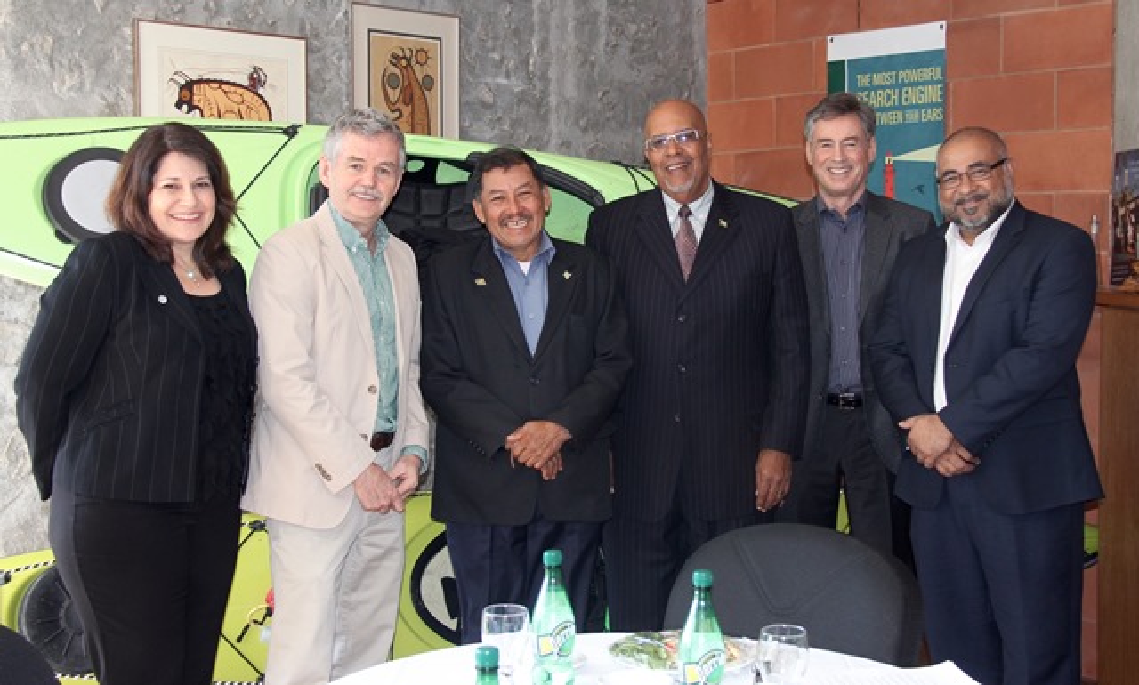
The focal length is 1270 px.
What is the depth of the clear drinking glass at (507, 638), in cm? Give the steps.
Edge pixels: (503, 603), (510, 684)
Physical size: about 11.5 cm
Size in the image = sqrt((510 - 503)^2 + (684 - 603)^2) = 81 px
Depth = focal length * physical size / size in the image = 1270 * 11.5 / 81 = 180.3 cm
